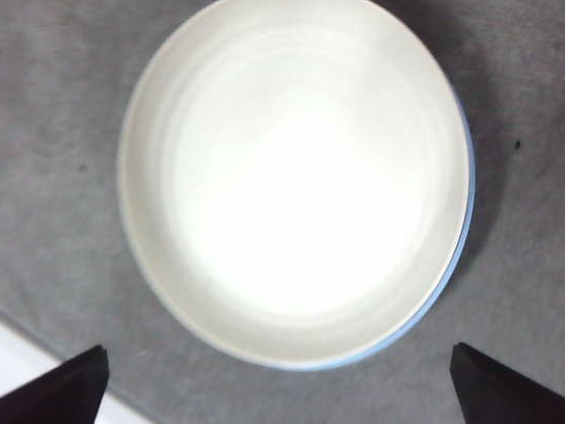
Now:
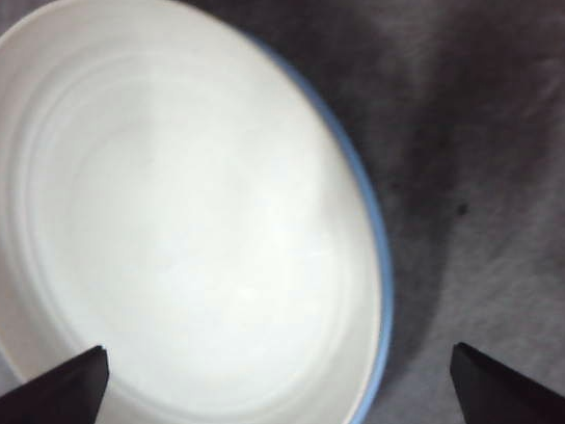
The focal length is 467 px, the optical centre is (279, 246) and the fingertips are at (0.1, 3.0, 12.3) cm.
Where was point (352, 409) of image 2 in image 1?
[427, 294]
